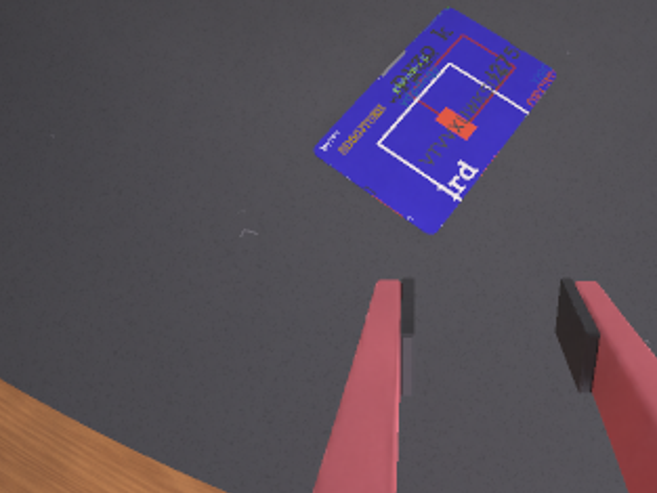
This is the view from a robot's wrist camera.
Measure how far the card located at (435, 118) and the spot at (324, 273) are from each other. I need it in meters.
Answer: About 0.07 meters.
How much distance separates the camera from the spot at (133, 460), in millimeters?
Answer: That's 208 millimeters.
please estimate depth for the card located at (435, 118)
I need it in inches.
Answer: The camera is 9 inches from the card located at (435, 118).
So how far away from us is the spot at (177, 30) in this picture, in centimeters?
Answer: It's roughly 26 centimeters from the lens.
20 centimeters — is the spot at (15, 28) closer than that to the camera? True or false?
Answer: false
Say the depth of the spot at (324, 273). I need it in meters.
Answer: It's roughly 0.22 meters from the lens.
